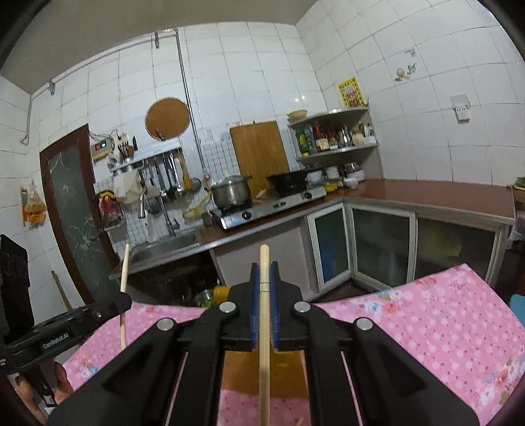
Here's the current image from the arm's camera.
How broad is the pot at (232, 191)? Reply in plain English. roughly 23.4 cm
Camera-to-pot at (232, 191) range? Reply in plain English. 121.6 cm or so.
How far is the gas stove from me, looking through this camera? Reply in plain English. It's about 111.5 cm away.
